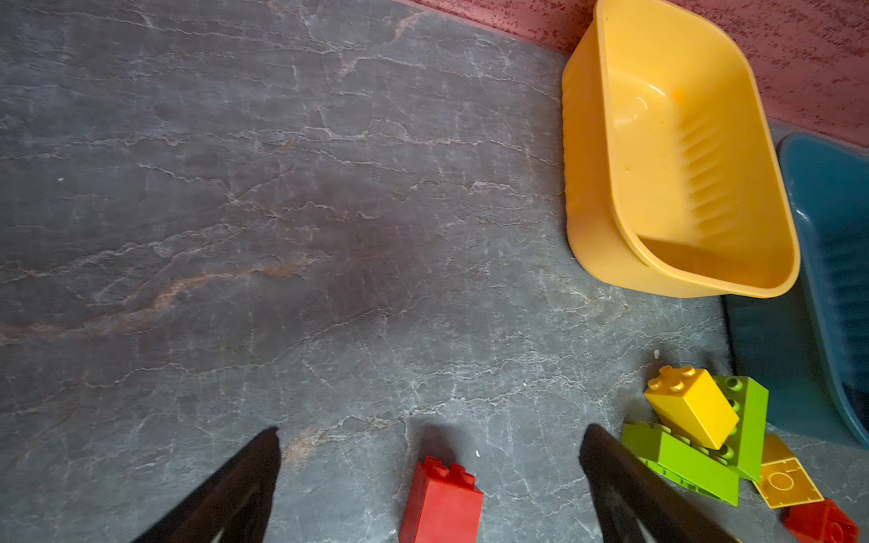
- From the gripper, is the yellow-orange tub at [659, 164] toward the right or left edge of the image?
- Right.
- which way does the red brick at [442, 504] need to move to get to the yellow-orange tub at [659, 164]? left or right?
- Right.
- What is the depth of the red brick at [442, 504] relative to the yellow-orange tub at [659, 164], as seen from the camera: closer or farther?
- Closer.
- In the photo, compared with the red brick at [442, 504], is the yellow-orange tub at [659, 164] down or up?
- Up.
